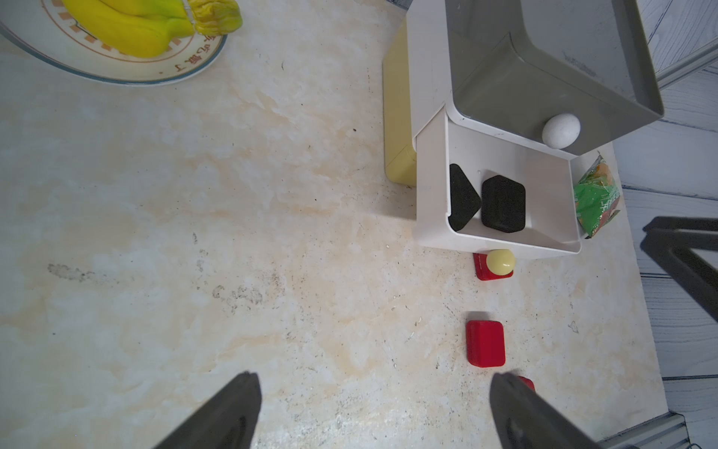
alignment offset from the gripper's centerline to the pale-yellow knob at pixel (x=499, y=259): Right 14 centimeters; down 6 centimeters
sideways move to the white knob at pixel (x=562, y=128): Right 17 centimeters
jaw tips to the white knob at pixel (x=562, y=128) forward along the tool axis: 18 centimeters
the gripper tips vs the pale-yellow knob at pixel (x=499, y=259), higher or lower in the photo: Lower
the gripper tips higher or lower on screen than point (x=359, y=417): Higher
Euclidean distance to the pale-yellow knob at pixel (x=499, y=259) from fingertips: 23 centimeters
